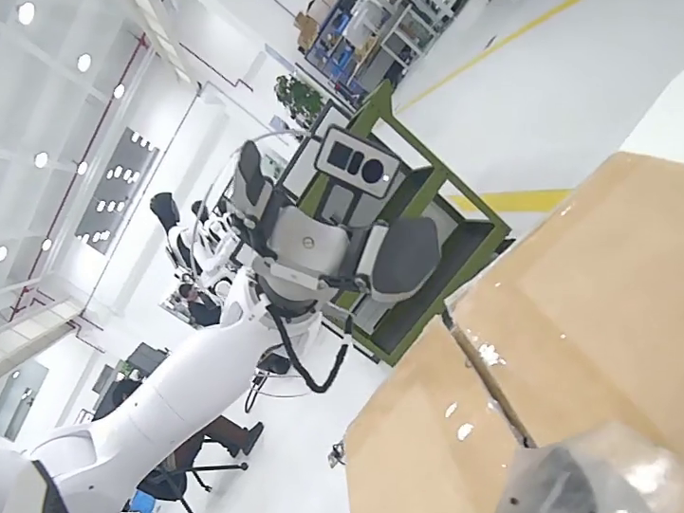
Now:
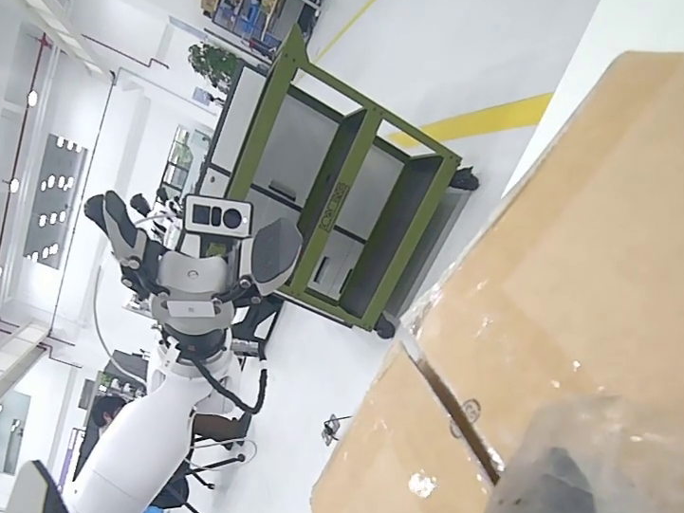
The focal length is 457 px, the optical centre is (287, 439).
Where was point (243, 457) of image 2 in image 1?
[246, 466]
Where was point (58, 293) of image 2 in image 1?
[99, 277]
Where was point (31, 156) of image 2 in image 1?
[105, 145]
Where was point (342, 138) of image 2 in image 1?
[406, 190]
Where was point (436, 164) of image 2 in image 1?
[487, 230]
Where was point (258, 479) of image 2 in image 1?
[256, 488]
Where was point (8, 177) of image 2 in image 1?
[78, 159]
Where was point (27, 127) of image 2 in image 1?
[108, 117]
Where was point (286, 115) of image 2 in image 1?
hidden
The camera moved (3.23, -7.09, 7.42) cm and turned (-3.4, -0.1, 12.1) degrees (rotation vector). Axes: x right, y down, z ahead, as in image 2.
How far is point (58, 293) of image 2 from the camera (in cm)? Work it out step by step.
Match in image 1: (99, 277)
Lens distortion: small
With the camera's turn undone = (99, 277) rotated by (3.4, 0.1, -12.1) degrees = (63, 290)
Shift in x = 63 - 58 = 5 px, too small to triangulate
Estimated depth: about 587.4 cm
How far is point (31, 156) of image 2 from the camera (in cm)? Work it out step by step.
Match in image 1: (105, 145)
Lens distortion: too large to triangulate
Estimated depth: about 549.5 cm
